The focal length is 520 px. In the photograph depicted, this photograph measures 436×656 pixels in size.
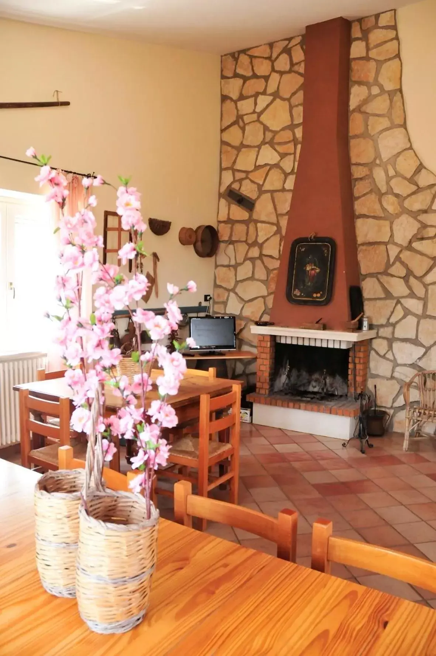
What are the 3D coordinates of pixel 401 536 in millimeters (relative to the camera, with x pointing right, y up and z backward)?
(1012, -1152, -2889)

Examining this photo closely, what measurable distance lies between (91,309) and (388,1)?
3.58 metres

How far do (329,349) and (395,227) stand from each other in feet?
4.21

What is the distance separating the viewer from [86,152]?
4301mm

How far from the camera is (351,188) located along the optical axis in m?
4.96

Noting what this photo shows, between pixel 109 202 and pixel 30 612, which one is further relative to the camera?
pixel 109 202

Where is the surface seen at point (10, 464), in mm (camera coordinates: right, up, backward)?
(-683, -451, -1728)

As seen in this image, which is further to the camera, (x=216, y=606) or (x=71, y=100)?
(x=71, y=100)

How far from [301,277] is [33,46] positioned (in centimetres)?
292

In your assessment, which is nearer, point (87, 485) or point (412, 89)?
point (87, 485)

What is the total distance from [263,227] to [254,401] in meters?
1.82

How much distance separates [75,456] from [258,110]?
4143mm

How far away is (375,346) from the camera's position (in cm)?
493

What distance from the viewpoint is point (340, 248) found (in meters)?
4.77

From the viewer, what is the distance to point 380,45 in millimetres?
4738

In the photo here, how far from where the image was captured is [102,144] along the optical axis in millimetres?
4430

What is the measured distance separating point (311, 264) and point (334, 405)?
4.39 feet

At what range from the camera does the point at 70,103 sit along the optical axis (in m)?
4.13

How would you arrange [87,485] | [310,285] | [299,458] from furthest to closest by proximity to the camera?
[310,285] > [299,458] > [87,485]

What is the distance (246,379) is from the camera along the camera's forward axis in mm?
5680

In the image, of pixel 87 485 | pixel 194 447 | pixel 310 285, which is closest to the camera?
pixel 87 485

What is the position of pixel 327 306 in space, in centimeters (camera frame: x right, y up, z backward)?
(102, 20, -488)

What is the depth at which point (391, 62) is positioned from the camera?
4715mm
